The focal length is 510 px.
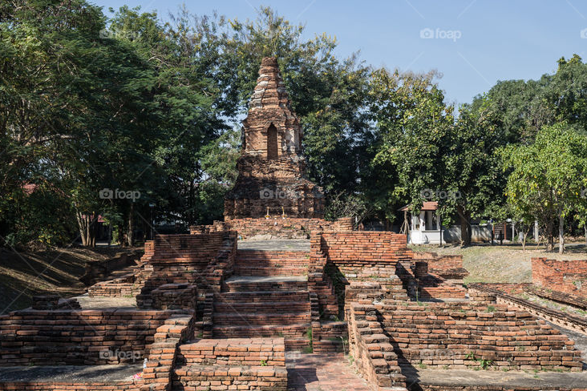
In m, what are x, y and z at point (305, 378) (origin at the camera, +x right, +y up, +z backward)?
(0.16, -2.63, -7.19)

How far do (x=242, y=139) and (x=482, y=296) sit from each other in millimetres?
14038

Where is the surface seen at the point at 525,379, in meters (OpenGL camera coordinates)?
(3.17, -2.53, -7.05)

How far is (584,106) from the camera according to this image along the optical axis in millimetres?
37893

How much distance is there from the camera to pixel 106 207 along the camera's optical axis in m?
19.2

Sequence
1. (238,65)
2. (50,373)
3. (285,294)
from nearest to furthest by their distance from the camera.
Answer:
(50,373) < (285,294) < (238,65)

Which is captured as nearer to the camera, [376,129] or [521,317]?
[521,317]

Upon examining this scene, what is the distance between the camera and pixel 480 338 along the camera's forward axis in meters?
7.75

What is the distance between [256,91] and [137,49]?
7171 mm

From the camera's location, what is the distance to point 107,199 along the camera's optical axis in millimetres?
22863

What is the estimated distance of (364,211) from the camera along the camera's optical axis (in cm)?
3425

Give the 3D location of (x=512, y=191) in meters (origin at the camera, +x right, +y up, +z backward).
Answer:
(10.52, 0.16, -25.01)

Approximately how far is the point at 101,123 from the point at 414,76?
27780mm

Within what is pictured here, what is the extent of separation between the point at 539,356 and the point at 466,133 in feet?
79.5

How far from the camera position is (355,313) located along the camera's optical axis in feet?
26.8

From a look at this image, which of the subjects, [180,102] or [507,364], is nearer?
[507,364]

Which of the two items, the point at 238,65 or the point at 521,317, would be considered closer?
the point at 521,317

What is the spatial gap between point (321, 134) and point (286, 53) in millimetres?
5941

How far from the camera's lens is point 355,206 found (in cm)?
3341

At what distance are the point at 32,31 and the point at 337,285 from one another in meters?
11.7

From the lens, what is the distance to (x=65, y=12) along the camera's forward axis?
18.2m

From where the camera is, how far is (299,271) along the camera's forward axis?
12.6 metres

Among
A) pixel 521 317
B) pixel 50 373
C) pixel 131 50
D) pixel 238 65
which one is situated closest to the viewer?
pixel 50 373
